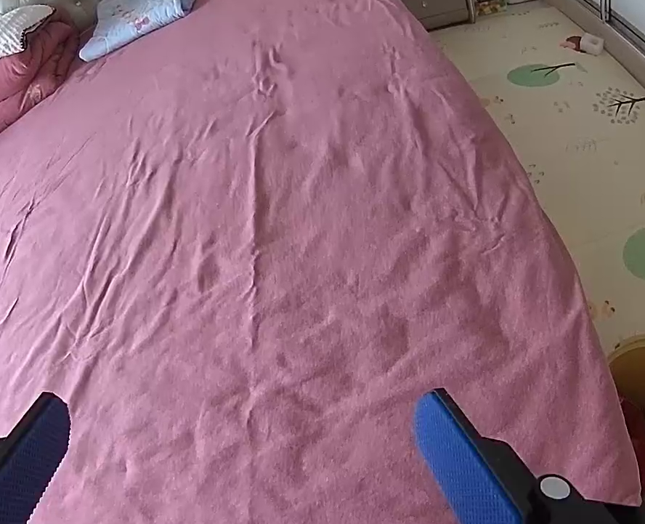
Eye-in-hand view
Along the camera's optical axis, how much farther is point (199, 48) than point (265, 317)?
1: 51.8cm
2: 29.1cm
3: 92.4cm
1

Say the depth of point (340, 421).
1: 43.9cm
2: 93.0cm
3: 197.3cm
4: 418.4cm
1

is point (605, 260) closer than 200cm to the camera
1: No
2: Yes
2

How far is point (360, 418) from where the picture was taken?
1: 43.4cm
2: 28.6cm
1

